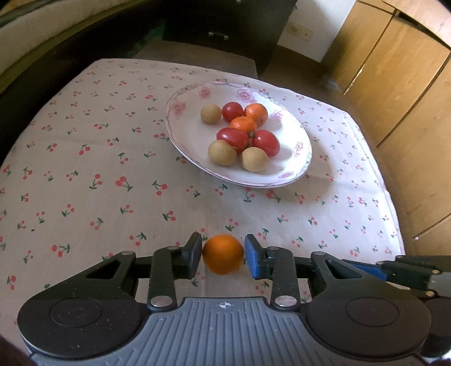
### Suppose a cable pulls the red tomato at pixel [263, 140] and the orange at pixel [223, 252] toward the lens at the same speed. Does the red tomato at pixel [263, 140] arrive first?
no

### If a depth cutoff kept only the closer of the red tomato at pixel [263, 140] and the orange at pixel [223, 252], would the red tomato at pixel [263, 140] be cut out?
yes

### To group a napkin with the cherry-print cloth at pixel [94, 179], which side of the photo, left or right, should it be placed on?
left

